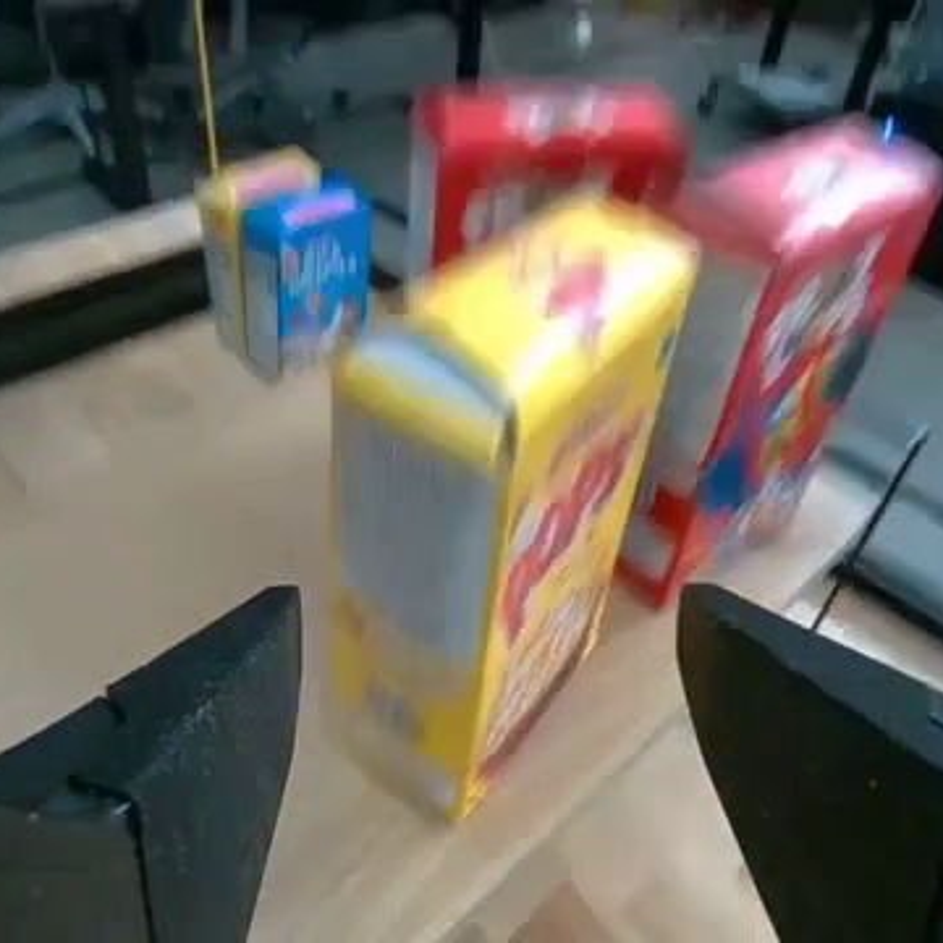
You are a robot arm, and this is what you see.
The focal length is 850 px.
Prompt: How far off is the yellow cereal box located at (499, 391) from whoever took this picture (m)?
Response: 0.133 metres, roughly.

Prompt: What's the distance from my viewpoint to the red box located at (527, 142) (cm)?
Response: Approximately 22.4 centimetres.

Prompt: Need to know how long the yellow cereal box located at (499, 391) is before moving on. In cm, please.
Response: 13.9 centimetres, roughly.

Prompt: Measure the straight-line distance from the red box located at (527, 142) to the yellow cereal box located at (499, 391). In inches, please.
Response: Roughly 4.7 inches in a straight line.

